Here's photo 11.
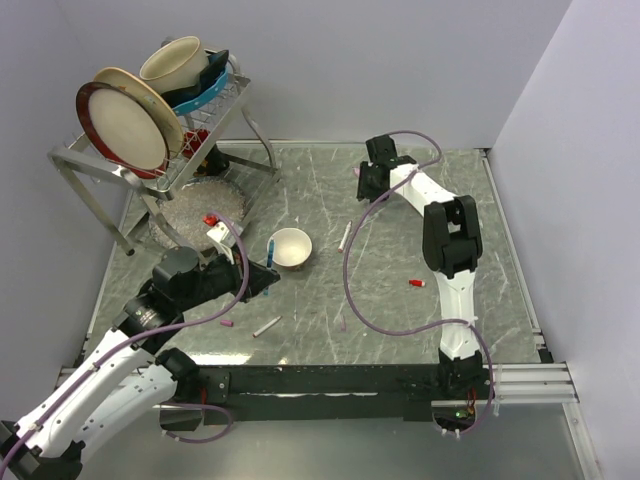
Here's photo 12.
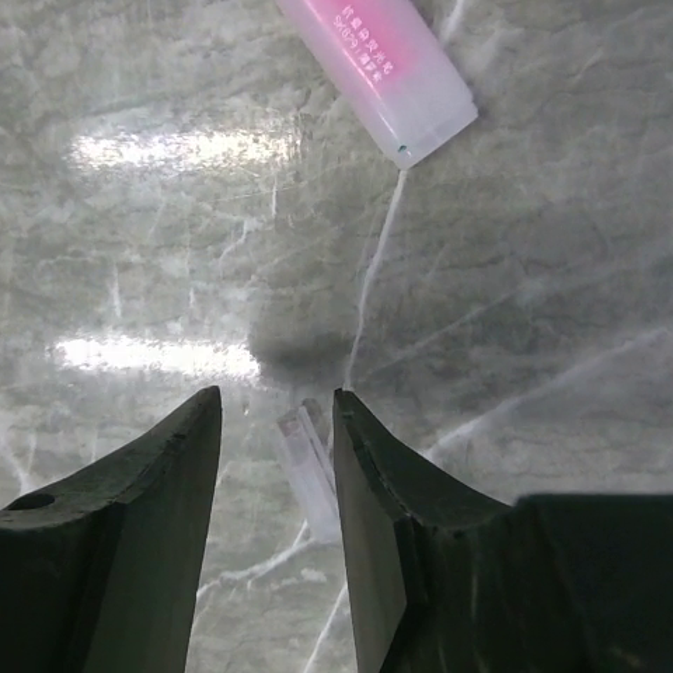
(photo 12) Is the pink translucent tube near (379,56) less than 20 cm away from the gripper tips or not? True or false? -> True
